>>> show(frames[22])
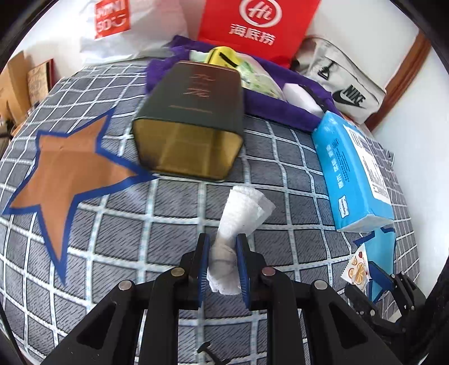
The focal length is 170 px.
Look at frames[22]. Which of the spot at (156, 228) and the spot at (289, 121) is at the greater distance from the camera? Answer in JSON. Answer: {"result": "spot at (289, 121)"}
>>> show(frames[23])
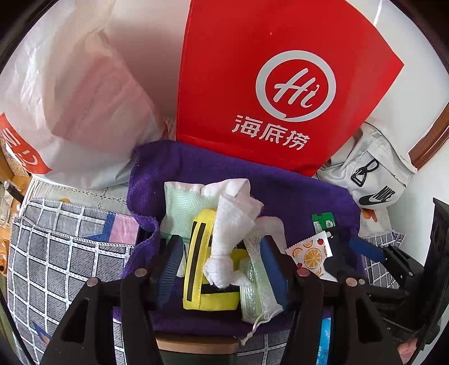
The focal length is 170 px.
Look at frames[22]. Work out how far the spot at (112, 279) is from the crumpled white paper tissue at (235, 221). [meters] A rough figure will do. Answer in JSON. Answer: {"result_m": 0.10}
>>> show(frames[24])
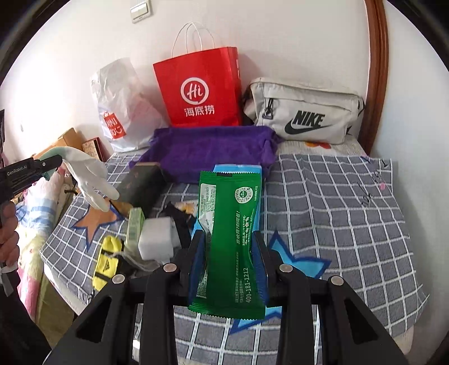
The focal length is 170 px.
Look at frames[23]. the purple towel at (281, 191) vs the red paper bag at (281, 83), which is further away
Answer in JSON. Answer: {"result": "purple towel"}
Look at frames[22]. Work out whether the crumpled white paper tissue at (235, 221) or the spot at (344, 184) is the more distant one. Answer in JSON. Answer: {"result": "spot at (344, 184)"}
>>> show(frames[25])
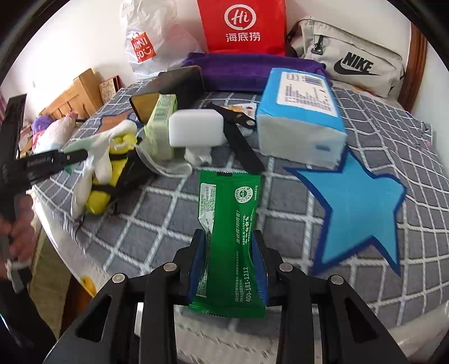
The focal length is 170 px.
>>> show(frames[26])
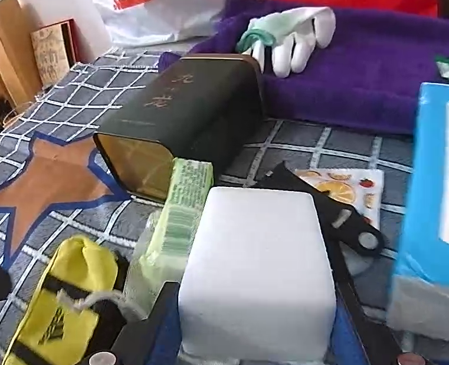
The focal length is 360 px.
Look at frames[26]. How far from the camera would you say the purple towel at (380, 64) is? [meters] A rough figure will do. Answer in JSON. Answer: {"result_m": 0.34}
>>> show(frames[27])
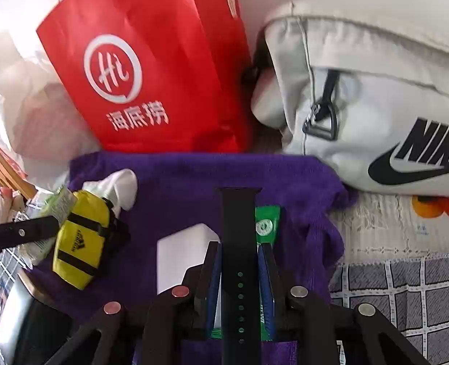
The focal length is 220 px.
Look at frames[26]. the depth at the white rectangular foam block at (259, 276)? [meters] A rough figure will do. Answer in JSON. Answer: {"result_m": 0.11}
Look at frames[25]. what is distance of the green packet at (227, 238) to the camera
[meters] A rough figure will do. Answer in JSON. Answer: {"result_m": 0.12}
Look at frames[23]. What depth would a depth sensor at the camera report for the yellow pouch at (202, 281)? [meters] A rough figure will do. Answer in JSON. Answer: {"result_m": 0.14}
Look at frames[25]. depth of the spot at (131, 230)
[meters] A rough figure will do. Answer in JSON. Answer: {"result_m": 0.15}
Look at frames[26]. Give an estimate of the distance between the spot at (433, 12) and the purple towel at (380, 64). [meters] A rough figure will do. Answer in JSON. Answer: {"result_m": 0.12}
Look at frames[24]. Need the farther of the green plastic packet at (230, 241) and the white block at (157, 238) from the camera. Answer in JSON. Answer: {"result": "white block"}
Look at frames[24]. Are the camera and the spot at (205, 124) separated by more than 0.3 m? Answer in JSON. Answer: {"result": true}
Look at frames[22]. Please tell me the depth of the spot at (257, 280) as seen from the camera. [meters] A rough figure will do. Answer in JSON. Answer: {"result_m": 0.08}
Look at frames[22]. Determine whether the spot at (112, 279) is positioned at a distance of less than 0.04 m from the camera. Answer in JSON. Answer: {"result": false}
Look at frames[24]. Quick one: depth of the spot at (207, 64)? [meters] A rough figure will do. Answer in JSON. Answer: {"result_m": 0.37}
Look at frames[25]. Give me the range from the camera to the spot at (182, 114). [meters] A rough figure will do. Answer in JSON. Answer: {"result_m": 0.15}
